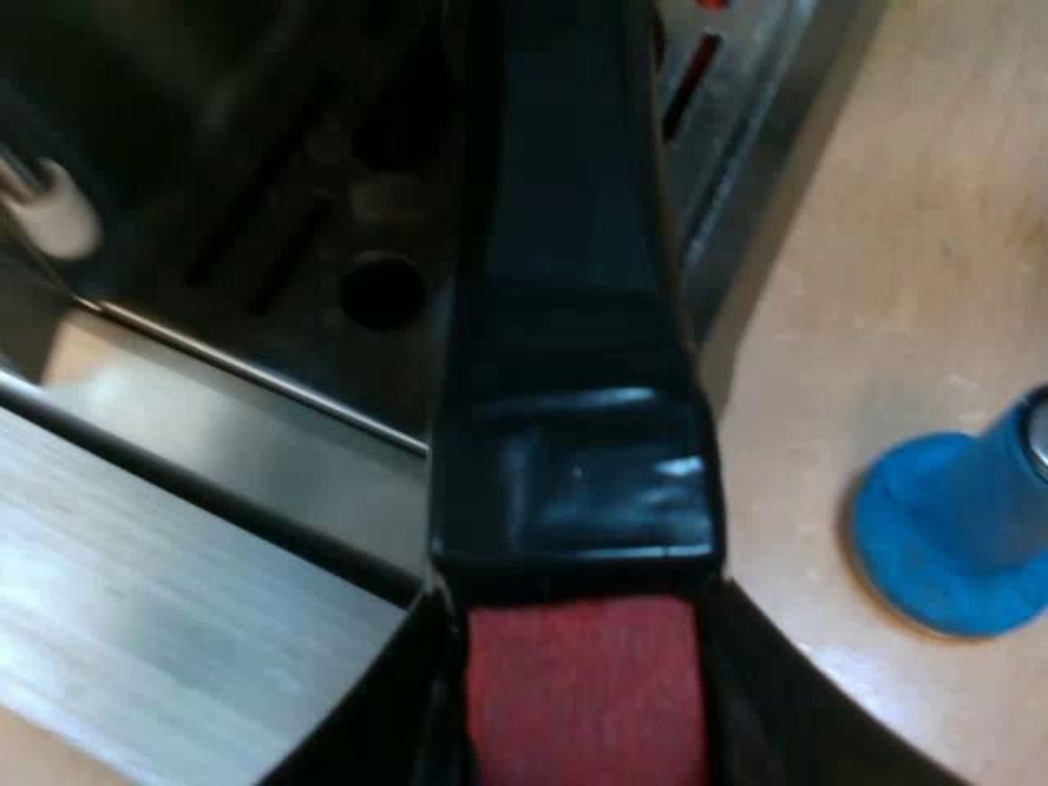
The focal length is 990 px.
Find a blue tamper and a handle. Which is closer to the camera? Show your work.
Blue tamper: pixel (958, 533), depth ≈ 22.1 cm
Handle: pixel (565, 295), depth ≈ 9.4 cm
Depths: 9.4 < 22.1
Closer to the camera: handle
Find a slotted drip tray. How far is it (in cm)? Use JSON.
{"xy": [328, 246], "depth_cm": 22.1}
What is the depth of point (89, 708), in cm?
18.8
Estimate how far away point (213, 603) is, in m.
0.196
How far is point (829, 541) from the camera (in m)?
0.252
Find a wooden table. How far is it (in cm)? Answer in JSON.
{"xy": [885, 246], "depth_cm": 28.6}
